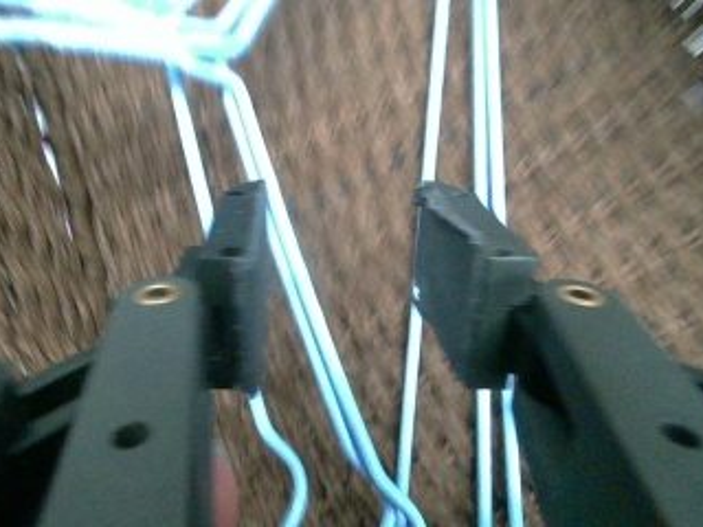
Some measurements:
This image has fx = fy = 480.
The camera sees the dark brown wicker basket at <12, 198> at a depth of 0.141 m.
Between the spot at <27, 121> and the dark brown wicker basket at <12, 198>, the distance is 0.049 m.
Measured from the camera, the spot at <385, 297> is 0.175 m away.
The z-distance from the camera to the spot at <512, 308> is 0.084 m.
Measured from the camera, the farther of the spot at <187, 451> and the spot at <121, 121> is the spot at <121, 121>.
Looking through the camera, the spot at <462, 77> is about 0.195 m away.
From where the picture was taken, the spot at <196, 231> is about 0.178 m away.
In this image, the depth of the spot at <27, 121> is roughly 0.172 m.
